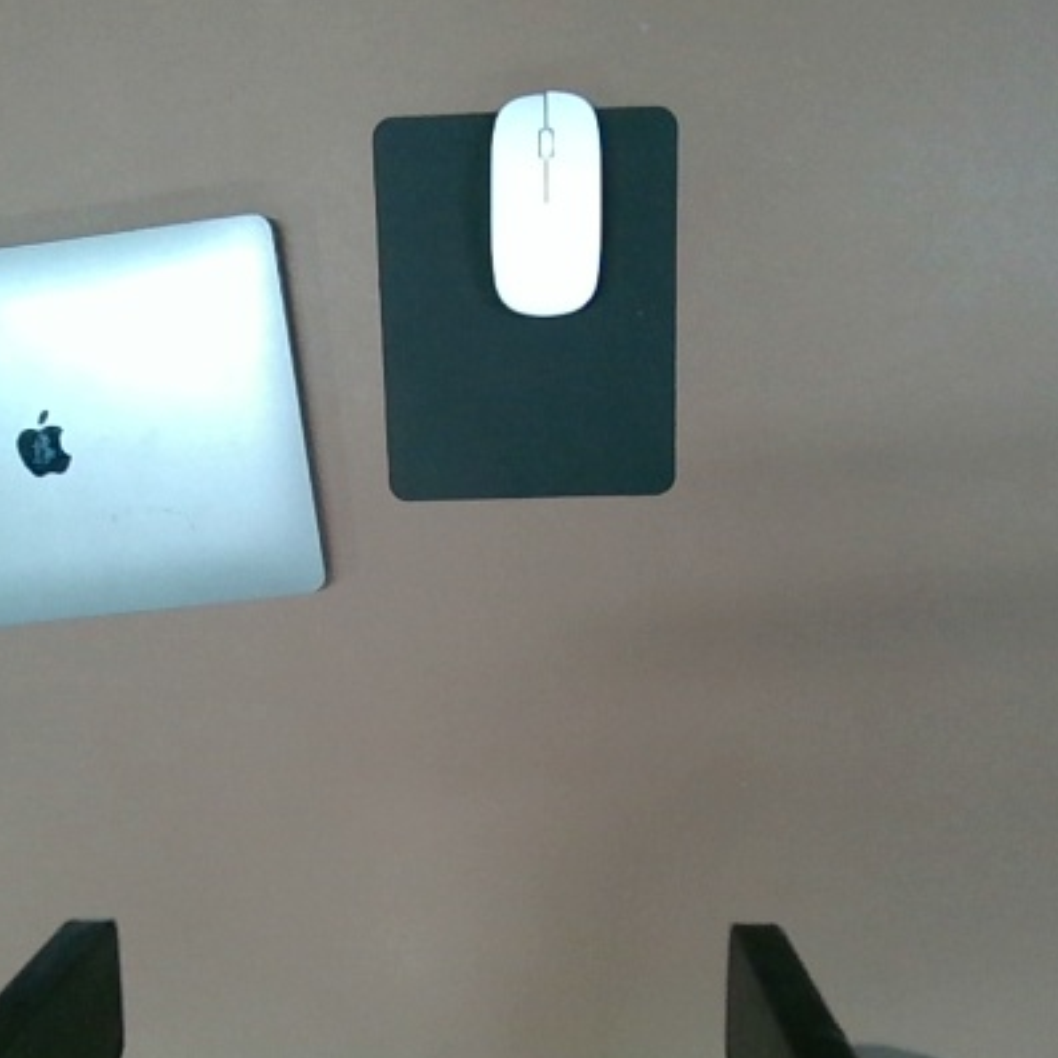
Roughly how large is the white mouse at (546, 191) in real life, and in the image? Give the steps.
Real span ≈ 11.4 cm
Edges: (546, 91), (546, 315)
Span in the image = 315 - 91 = 224 px
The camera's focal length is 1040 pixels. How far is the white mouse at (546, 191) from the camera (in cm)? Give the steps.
Depth = focal length × real span / span in the image = 1040 × 11.4 / 224 = 52.9 cm
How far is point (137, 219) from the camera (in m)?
0.571
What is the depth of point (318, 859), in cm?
65.7
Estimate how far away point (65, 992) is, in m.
0.130
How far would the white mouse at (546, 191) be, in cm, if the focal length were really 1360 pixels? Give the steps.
Depth = focal length × real span / span in the image = 1360 × 11.4 / 224 = 69.2 cm
